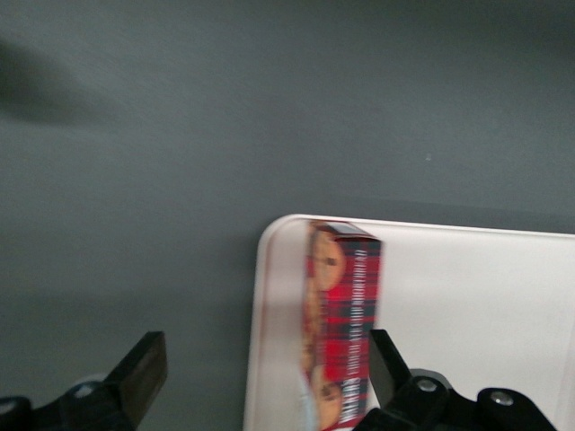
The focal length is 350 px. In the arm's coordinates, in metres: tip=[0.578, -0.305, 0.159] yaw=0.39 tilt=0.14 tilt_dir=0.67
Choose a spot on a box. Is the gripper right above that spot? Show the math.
Box: pixel (343, 324)
Where the gripper would land: (253, 264)
Gap right in the picture ≈ 0.051 m
Gap up in the picture ≈ -0.019 m
Picture right, in the arm's axes = (cos(yaw), sin(yaw)) = (cos(0.39), sin(0.39)) = (0.925, 0.380)
Picture up, in the arm's axes = (-sin(yaw), cos(yaw)) = (-0.380, 0.925)
Move = gap right × picture right + gap up × picture up = 0.051 × (0.925, 0.380) + (-0.019) × (-0.380, 0.925) = (0.054, 0.002) m
Goal = tip + move = (0.578, -0.305) + (0.054, 0.002) = (0.632, -0.303) m
Distance to move = √(0.054² + 0.002²) = 0.054 m
Lined up (within 0.02 m)? 0.054 ≥ 0.02, so no
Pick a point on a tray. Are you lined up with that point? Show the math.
Tray: pixel (468, 295)
Where the gripper would land: (253, 264)
Gap right in the picture ≈ 0.199 m
Gap up in the picture ≈ -0.041 m
Picture right, in the arm's axes = (cos(yaw), sin(yaw)) = (cos(0.39), sin(0.39)) = (0.925, 0.380)
Picture up, in the arm's axes = (-sin(yaw), cos(yaw)) = (-0.380, 0.925)
Move = gap right × picture right + gap up × picture up = 0.199 × (0.925, 0.380) + (-0.041) × (-0.380, 0.925) = (0.200, 0.038) m
Goal = tip + move = (0.578, -0.305) + (0.200, 0.038) = (0.778, -0.267) m
Distance to move = √(0.200² + 0.038²) = 0.204 m
Lined up (within 0.02 m)? 0.204 ≥ 0.02, so no
